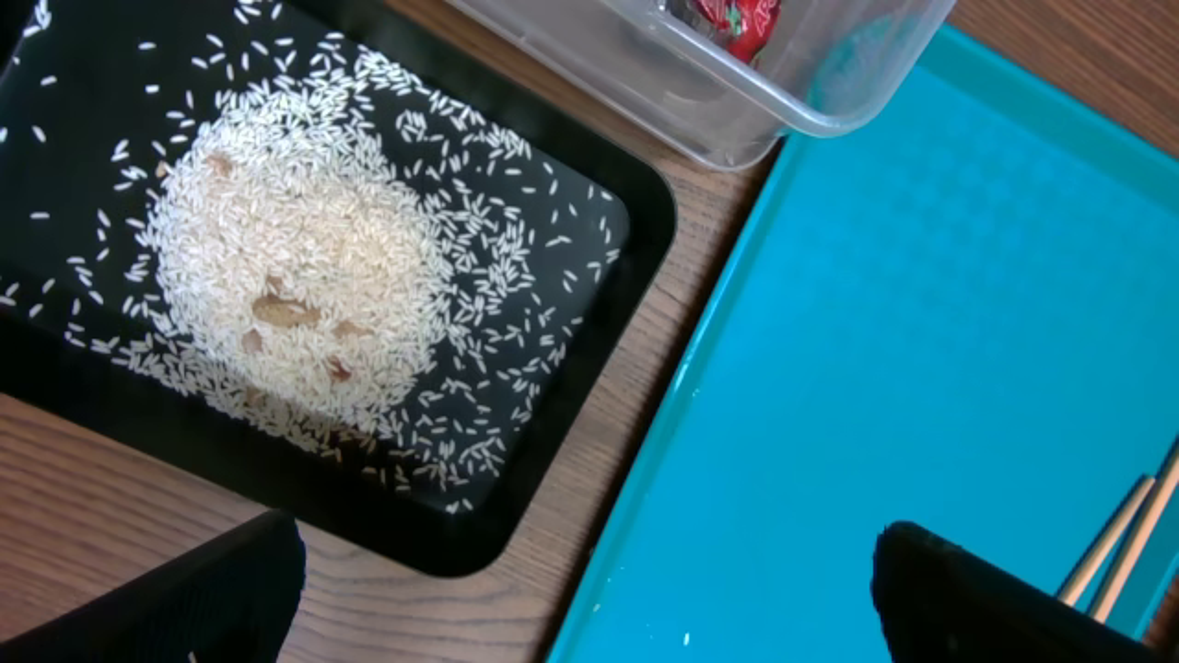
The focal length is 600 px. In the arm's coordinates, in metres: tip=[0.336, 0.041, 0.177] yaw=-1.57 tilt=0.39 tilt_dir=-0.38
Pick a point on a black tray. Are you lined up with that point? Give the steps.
Black tray: at (56, 376)
Spot straight below the gripper: (529, 369)
Offset right in the image ≈ -0.188 m
Offset up in the image ≈ 0.000 m
Image right, in the arm's axes = (cos(yaw), sin(yaw)) = (cos(-1.57), sin(-1.57)) = (0.001, -1.000)
Image up, in the arm's axes = (-sin(yaw), cos(yaw)) = (1.000, 0.001)
Move = offset right × image right + offset up × image up = -0.188 × (0.001, -1.000) + 0.000 × (1.000, 0.001) = (0.000, 0.188) m
Target = tip + move = (0.336, 0.041) + (0.000, 0.188) = (0.336, 0.229) m
Length of the move = √(0.000² + 0.188²) = 0.188 m
Lined up (within 0.02 m)? 0.188 ≥ 0.02, so no
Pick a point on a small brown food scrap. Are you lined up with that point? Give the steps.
Small brown food scrap: at (280, 312)
Spot straight below the gripper: (529, 369)
Offset right in the image ≈ -0.105 m
Offset up in the image ≈ 0.025 m
Image right, in the arm's axes = (cos(yaw), sin(yaw)) = (cos(-1.57), sin(-1.57)) = (0.001, -1.000)
Image up, in the arm's axes = (-sin(yaw), cos(yaw)) = (1.000, 0.001)
Move = offset right × image right + offset up × image up = -0.105 × (0.001, -1.000) + 0.025 × (1.000, 0.001) = (0.025, 0.105) m
Target = tip + move = (0.336, 0.041) + (0.025, 0.105) = (0.361, 0.146) m
Length of the move = √(0.025² + 0.105²) = 0.108 m
Lined up (within 0.02 m)? 0.108 ≥ 0.02, so no
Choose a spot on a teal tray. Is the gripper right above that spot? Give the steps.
Teal tray: at (927, 378)
Spot straight below the gripper: (529, 369)
Offset right in the image ≈ 0.200 m
Offset up in the image ≈ -0.007 m
Image right, in the arm's axes = (cos(yaw), sin(yaw)) = (cos(-1.57), sin(-1.57)) = (0.001, -1.000)
Image up, in the arm's axes = (-sin(yaw), cos(yaw)) = (1.000, 0.001)
Move = offset right × image right + offset up × image up = 0.200 × (0.001, -1.000) + (-0.007) × (1.000, 0.001) = (-0.007, -0.200) m
Target = tip + move = (0.336, 0.041) + (-0.007, -0.200) = (0.329, -0.159) m
Length of the move = √((-0.007)² + (-0.200)²) = 0.200 m
Lined up (within 0.02 m)? 0.200 ≥ 0.02, so no
